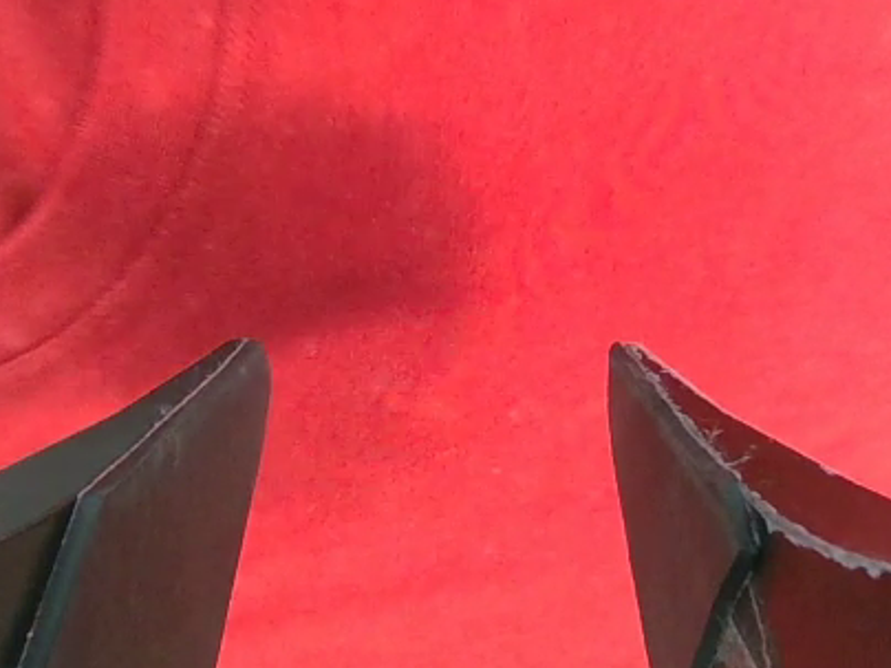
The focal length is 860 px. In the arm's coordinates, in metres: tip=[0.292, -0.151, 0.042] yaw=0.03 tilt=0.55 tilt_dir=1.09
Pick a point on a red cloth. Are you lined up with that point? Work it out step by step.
Red cloth: at (435, 38)
Where the gripper would land: (394, 278)
Error right in the picture ≈ 0.008 m
Error up in the picture ≈ 0.050 m
Picture right, in the arm's axes = (cos(yaw), sin(yaw)) = (cos(0.03), sin(0.03)) = (1.000, 0.030)
Picture up, in the arm's axes = (-sin(yaw), cos(yaw)) = (-0.030, 1.000)
Move = error right × picture right + error up × picture up = 0.008 × (1.000, 0.030) + 0.050 × (-0.030, 1.000) = (0.007, 0.050) m
Goal = tip + move = (0.292, -0.151) + (0.007, 0.050) = (0.299, -0.101) m
Distance to move = √(0.007² + 0.050²) = 0.050 m
Lined up (within 0.02 m)? 0.050 ≥ 0.02, so no
